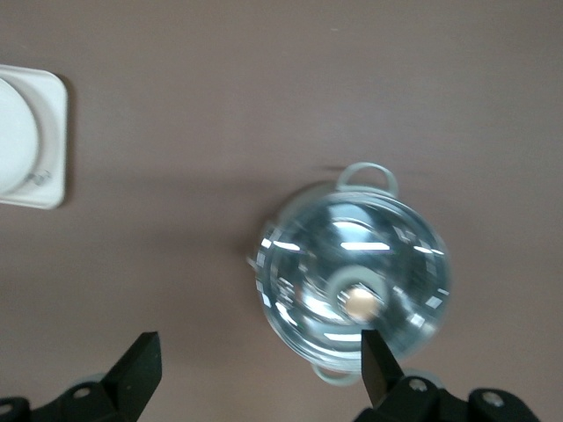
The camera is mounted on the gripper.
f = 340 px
Prompt: Estimate the camera's range to the spot at (54, 141). Answer in millimeters.
Response: approx. 555 millimeters

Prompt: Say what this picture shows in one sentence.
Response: Two black gripper fingers are near a pot with a shiny glass lid on a plain brownish surface, with part of a white object at the left edge.

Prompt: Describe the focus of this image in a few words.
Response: Soft and slightly blurry

Prompt: Is the spot at (331, 376) more distant from the camera than 350 millimeters?
Response: yep

Prompt: How far does the camera sit from the spot at (89, 214), in millimeters?
Response: approx. 577 millimeters

Prompt: Guess how far the spot at (376, 112) is from the lens. Answer in millimeters.
Response: approx. 524 millimeters

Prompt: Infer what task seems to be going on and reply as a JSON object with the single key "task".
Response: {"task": "reaching toward a lidded pot, perhaps to grasp it or its lid"}

